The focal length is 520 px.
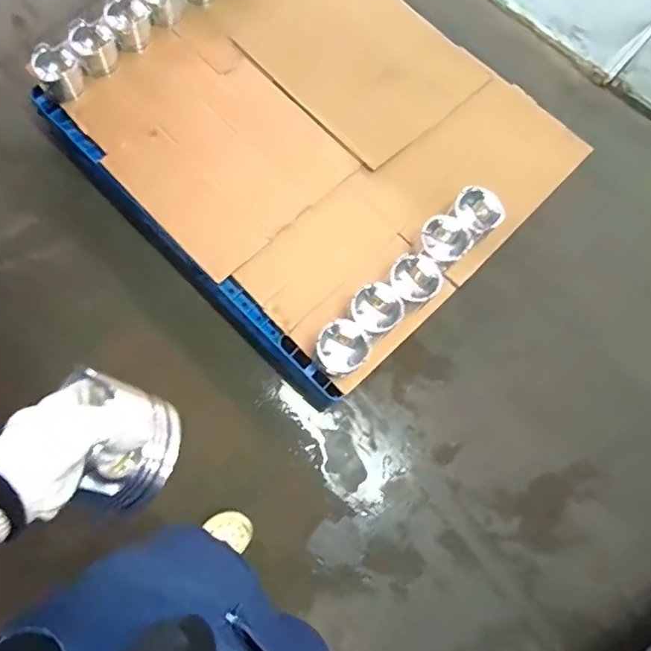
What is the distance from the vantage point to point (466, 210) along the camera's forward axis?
125.0 centimetres

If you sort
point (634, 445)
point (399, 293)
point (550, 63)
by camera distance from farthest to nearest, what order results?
point (550, 63) → point (634, 445) → point (399, 293)

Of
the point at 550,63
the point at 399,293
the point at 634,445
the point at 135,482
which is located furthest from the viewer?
the point at 550,63

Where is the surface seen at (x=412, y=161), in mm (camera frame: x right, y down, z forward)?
(215, -414, 1320)

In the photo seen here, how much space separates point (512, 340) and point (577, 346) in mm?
157

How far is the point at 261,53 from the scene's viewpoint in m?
1.367

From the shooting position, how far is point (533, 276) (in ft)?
4.817

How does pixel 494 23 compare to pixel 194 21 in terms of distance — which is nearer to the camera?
pixel 194 21

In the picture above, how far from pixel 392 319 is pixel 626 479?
2.319 feet

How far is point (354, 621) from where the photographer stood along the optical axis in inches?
47.42

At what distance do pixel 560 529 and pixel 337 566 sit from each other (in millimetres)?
574

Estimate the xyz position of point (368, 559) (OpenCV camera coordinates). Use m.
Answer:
(0.095, 0.537, 1.248)

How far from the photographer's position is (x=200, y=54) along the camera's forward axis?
134.0 centimetres

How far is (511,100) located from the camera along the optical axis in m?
1.374

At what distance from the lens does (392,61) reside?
135.8 centimetres

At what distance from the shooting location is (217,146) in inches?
50.56

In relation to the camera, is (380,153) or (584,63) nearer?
(380,153)

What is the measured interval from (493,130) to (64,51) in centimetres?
110.6

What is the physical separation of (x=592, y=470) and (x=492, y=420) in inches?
10.06

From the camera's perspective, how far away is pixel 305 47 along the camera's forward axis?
138.1 centimetres

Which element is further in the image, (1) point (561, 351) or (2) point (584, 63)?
(2) point (584, 63)

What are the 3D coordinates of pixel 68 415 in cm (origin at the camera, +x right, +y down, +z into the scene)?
(-20.3, 7.1, 40.1)

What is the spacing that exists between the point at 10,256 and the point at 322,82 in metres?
1.029
